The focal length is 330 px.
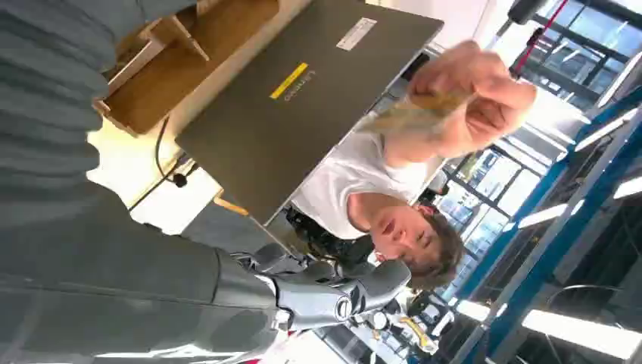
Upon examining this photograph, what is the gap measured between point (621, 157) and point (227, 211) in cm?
422.1

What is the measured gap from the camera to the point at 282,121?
1.477ft

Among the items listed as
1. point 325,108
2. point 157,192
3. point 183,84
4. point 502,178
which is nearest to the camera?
point 183,84

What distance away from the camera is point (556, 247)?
360.0 centimetres

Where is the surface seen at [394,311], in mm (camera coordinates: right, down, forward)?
(458, 791, 2041)

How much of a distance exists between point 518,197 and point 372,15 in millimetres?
5873

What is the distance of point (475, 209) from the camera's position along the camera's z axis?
18.428ft

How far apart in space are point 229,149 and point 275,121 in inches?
3.04

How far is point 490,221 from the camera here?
5.55 metres

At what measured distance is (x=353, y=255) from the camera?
7.147 ft

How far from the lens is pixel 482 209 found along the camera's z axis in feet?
18.29

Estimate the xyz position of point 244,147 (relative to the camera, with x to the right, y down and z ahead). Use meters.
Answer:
(-0.106, -0.051, 0.452)

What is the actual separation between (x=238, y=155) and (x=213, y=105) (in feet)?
0.43

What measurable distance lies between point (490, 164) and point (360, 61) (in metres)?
5.78

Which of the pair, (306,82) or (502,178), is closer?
(306,82)

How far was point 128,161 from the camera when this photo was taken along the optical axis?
484 millimetres

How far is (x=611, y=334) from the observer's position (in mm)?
2050

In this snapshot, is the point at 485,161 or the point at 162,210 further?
the point at 485,161

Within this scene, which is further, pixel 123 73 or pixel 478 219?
pixel 478 219

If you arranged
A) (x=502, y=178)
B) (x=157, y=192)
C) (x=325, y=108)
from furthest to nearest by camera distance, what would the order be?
(x=502, y=178) → (x=157, y=192) → (x=325, y=108)

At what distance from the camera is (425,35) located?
42.8 centimetres

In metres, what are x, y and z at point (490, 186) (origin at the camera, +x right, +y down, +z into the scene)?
(2.865, 0.027, 5.539)

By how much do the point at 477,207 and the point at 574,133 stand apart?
69.65 inches
